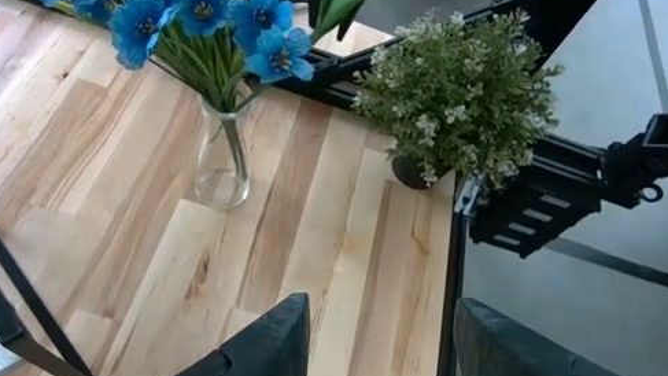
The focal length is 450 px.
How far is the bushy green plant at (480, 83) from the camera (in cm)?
41.1
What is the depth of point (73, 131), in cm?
48.7
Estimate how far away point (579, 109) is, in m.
2.134
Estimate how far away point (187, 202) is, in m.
0.485
